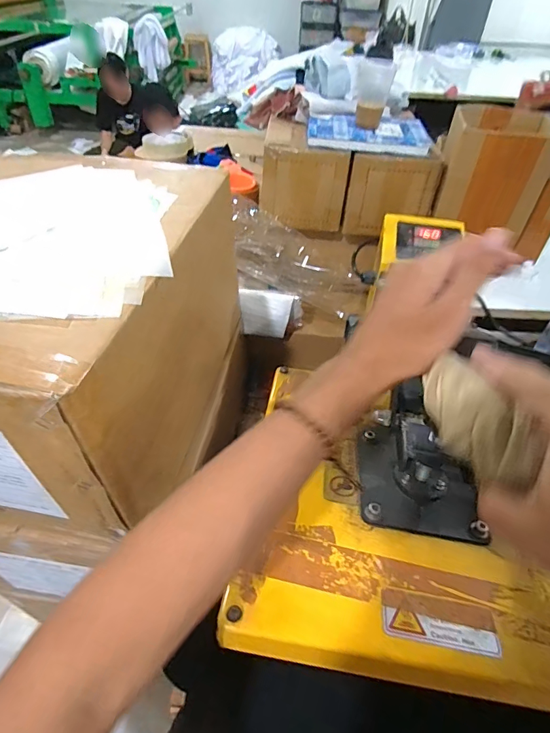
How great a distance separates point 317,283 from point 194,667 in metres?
0.67

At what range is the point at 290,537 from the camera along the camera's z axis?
414 millimetres

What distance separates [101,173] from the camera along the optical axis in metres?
0.54

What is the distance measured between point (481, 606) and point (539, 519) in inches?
10.46

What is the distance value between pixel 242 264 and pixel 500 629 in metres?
0.62

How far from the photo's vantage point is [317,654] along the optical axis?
338 mm

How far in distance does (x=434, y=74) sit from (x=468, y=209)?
1692 mm

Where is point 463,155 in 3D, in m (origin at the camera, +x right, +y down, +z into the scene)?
(0.301, -0.338, 0.674)

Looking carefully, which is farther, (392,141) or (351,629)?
(392,141)

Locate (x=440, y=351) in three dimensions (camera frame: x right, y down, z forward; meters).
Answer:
(0.107, -0.009, 0.271)

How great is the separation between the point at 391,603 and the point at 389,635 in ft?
0.09

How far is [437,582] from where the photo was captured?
39.1 centimetres

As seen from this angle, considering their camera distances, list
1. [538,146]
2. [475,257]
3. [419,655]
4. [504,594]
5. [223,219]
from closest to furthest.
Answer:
[475,257] < [419,655] < [504,594] < [223,219] < [538,146]

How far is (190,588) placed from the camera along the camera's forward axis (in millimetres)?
240

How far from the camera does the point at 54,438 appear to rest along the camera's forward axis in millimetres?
325

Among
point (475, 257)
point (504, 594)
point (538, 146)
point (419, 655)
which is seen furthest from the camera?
point (538, 146)

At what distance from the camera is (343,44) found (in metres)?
0.82

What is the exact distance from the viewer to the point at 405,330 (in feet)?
0.91

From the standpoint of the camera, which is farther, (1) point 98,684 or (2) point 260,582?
(2) point 260,582

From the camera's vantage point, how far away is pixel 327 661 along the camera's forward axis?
34.1cm

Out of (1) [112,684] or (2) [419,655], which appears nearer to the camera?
(1) [112,684]

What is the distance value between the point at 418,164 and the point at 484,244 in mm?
513

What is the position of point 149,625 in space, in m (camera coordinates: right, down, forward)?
(-0.069, 0.142, 0.231)
